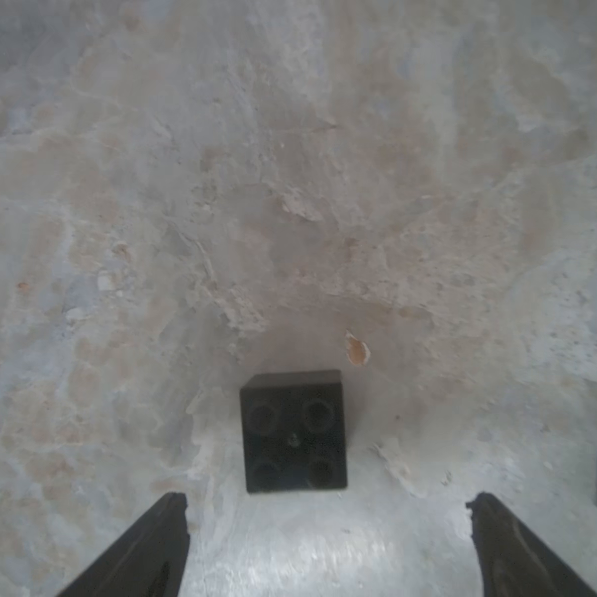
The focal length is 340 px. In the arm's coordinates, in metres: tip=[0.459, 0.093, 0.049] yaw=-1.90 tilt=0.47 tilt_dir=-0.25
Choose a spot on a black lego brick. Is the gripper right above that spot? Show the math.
Black lego brick: at (292, 405)
Spot straight below the gripper: (329, 488)
Offset right in the image ≈ -0.012 m
Offset up in the image ≈ 0.025 m
Image right, in the arm's axes = (cos(yaw), sin(yaw)) = (cos(-1.90), sin(-1.90)) = (-0.323, -0.946)
Image up, in the arm's axes = (-sin(yaw), cos(yaw)) = (0.946, -0.323)
Move = offset right · image right + offset up · image up = -0.012 · (-0.323, -0.946) + 0.025 · (0.946, -0.323) = (0.028, 0.003) m
New position = tip + move = (0.459, 0.093) + (0.028, 0.003) = (0.487, 0.096) m
Distance to move = √(0.028² + 0.003²) = 0.028 m
Lined up (within 0.02 m)? 0.028 ≥ 0.02, so no
